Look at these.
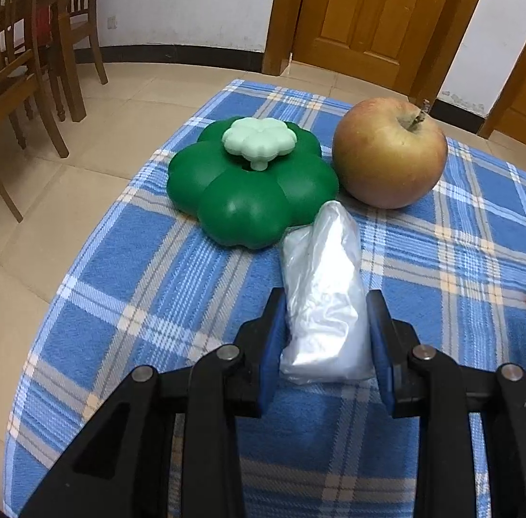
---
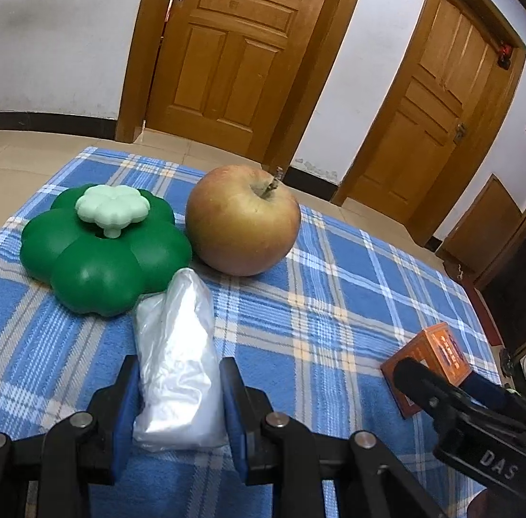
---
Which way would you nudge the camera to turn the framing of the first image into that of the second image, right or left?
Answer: right
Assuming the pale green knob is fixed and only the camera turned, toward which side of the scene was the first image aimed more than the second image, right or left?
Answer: left
